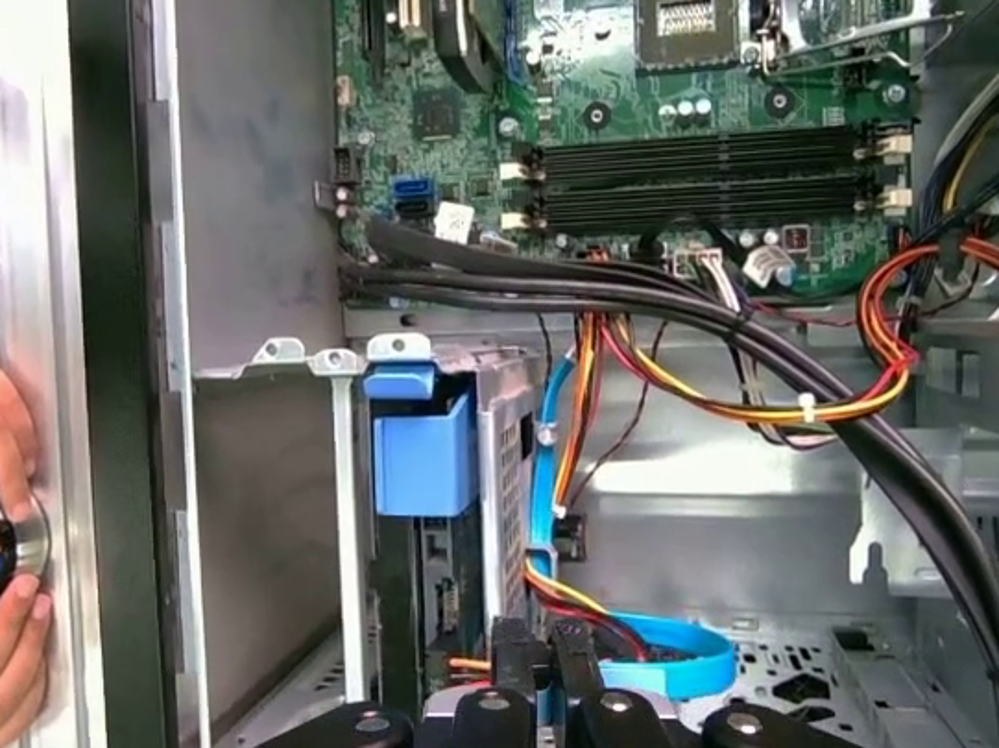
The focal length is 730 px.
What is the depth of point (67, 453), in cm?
39.8
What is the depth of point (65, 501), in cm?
40.0
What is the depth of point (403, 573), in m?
0.196
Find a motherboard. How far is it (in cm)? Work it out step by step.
Pixel: (573, 84)
Opposite edges: (337, 103), (911, 103)
Apparent size = 911 - 337 = 574 px
Physical size ~ 24.2 cm
Distance = focal length * physical size / apparent size = 730 * 24.2 / 574 = 30.8 cm
